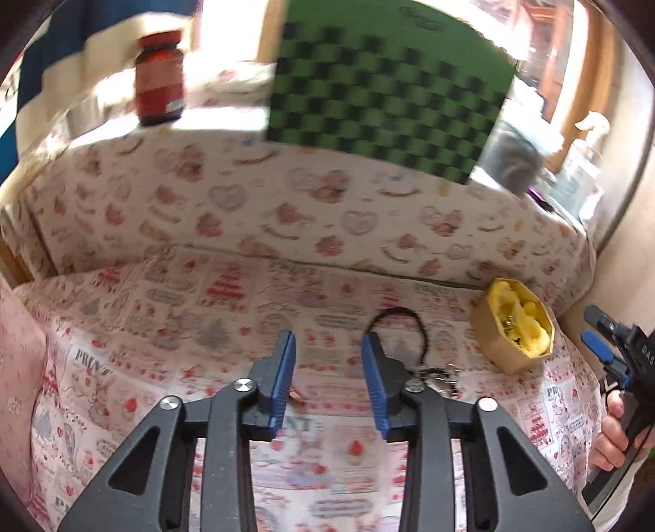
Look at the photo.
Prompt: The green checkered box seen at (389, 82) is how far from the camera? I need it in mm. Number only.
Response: 126

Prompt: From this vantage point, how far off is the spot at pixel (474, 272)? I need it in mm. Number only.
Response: 303

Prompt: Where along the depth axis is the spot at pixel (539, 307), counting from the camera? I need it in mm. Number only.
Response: 255

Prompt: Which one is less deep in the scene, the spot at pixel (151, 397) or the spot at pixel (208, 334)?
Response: spot at pixel (151, 397)

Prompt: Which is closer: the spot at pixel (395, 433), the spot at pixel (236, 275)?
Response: spot at pixel (395, 433)

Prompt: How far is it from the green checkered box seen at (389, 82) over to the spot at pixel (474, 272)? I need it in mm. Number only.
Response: 270

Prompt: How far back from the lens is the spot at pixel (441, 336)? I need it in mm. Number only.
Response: 244

